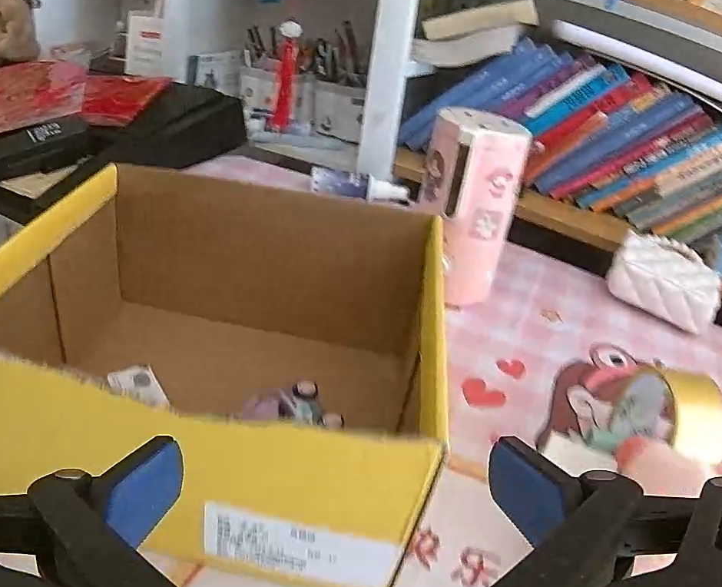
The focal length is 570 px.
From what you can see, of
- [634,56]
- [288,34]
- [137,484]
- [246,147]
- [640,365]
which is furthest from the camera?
[246,147]

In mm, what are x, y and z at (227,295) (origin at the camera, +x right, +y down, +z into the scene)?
(-100, 1, 425)

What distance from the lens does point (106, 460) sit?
222 millimetres

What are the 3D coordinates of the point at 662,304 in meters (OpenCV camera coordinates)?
(0.313, 0.010, 0.536)

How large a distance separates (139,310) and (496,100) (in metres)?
0.50

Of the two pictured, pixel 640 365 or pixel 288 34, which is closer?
pixel 640 365

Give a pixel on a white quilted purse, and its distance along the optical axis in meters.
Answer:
(664, 278), 0.527 meters

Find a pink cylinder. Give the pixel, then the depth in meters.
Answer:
[476,205], 0.461 meters

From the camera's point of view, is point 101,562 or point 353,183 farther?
point 353,183

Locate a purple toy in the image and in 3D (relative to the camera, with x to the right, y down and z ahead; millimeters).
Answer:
(289,401), at (-40, 60, 316)

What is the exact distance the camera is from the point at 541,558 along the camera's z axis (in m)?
0.07

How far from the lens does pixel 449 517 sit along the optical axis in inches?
12.27

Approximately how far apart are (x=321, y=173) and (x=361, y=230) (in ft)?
1.02

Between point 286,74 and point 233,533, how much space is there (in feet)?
1.99

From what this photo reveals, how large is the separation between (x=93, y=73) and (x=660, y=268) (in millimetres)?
872

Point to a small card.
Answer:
(137, 383)

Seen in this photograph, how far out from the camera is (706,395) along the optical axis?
0.991ft

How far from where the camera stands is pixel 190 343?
410 mm

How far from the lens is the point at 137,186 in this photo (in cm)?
38.6

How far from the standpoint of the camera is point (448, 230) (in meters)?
0.48

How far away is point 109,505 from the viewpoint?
9.3 cm
